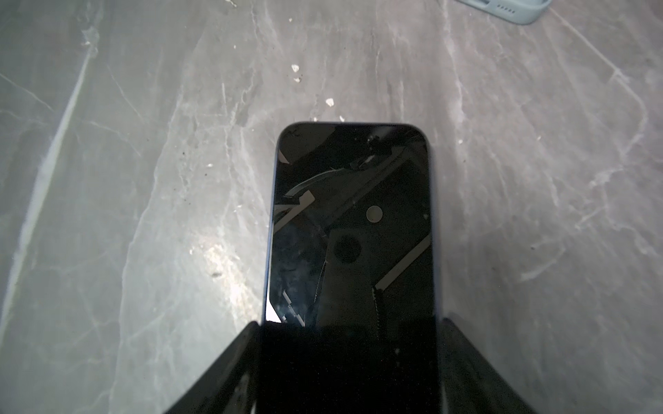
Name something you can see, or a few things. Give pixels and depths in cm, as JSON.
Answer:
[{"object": "black phone", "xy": [351, 214], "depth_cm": 10.5}]

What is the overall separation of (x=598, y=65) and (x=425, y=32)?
0.10 meters

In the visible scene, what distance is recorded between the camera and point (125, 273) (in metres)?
0.10

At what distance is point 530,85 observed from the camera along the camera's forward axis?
12.8cm

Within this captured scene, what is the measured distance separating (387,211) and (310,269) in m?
0.04

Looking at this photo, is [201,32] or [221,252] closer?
[221,252]

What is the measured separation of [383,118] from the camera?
0.12 metres

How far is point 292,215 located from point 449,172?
0.08m

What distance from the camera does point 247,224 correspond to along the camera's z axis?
0.11 meters

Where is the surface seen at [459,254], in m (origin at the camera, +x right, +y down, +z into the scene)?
(0.052, 0.023, 0.108)

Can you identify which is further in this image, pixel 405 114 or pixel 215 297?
pixel 405 114

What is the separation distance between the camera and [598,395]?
3.80 inches

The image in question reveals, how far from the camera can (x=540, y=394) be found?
3.78 inches

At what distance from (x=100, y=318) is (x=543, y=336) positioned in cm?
18.9

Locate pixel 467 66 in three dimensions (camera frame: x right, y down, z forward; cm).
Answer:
(6.8, -7.0, 13.0)

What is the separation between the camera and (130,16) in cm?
13.1

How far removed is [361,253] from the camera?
0.332 ft
